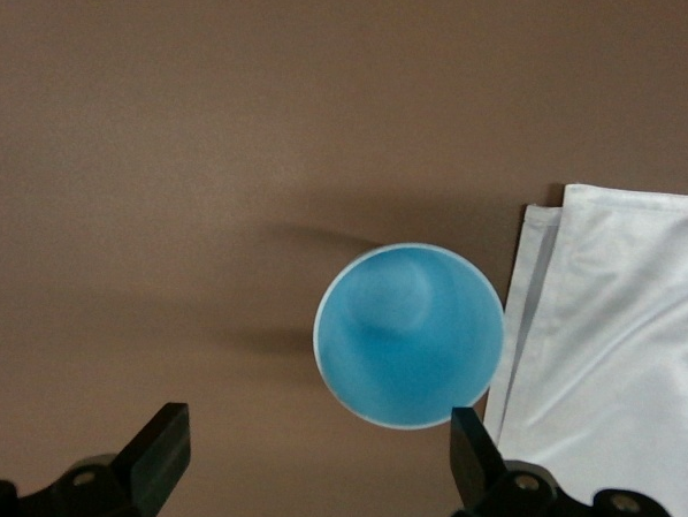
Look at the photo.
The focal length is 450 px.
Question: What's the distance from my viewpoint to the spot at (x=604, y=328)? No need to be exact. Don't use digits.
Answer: Twenty-six centimetres

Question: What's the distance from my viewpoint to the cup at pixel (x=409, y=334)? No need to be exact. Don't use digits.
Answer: Twenty-six centimetres

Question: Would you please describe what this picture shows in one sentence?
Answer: A blue cup with a pale rim, seen from above, sits on a brown surface beside a folded white cloth, with two black gripper fingers at the bottom edge.

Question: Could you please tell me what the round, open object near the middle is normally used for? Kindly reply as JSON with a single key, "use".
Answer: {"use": "holding drinks"}

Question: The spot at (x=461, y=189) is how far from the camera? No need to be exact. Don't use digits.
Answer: Twenty-five centimetres

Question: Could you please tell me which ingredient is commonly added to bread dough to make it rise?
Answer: Yeast.

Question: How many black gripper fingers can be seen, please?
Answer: Two gripper fingers.

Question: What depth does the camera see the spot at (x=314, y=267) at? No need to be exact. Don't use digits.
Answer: Twenty-six centimetres

